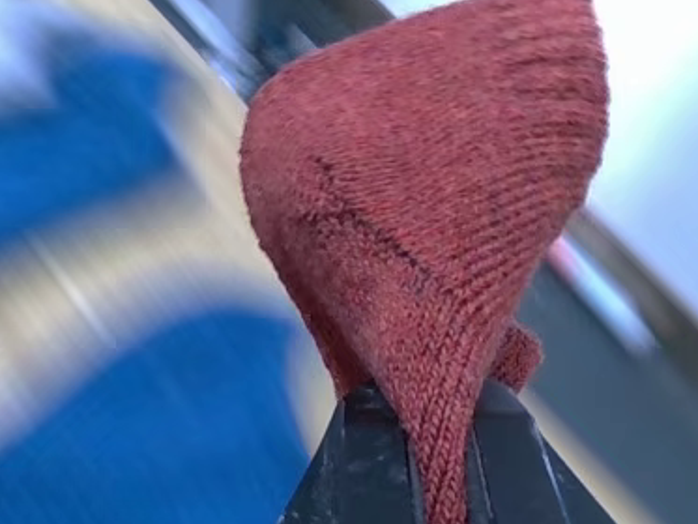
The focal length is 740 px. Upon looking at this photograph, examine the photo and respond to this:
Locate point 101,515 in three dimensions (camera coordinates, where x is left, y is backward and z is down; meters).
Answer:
(0.066, -0.191, 0.068)

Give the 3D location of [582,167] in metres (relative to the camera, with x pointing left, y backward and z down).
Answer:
(-0.027, -0.084, -0.011)

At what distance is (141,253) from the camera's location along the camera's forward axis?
260 mm

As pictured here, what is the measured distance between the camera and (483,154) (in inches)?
3.22

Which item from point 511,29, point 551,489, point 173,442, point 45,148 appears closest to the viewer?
point 551,489

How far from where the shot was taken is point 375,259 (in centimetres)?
8.0

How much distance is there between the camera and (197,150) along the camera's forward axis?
29.3 centimetres

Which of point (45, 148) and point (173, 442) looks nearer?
point (173, 442)

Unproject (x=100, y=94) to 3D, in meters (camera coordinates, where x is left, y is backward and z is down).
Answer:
(0.100, -0.298, -0.067)

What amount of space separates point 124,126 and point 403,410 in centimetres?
24.7

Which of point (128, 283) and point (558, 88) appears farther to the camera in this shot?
point (128, 283)

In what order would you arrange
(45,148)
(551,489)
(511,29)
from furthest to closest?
(45,148) > (511,29) > (551,489)

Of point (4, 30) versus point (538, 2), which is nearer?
point (538, 2)

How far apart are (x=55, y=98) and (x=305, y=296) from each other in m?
0.243

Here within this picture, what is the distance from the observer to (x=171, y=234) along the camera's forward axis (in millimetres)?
267

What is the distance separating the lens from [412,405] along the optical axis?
0.071m

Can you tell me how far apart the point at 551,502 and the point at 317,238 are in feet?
0.128

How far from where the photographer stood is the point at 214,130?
302 mm

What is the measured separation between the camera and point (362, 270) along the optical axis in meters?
0.081

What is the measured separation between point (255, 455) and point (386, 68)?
0.146 meters

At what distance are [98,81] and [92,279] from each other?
9.5 cm

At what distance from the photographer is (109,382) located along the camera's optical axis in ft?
0.720

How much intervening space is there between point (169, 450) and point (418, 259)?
0.151 metres
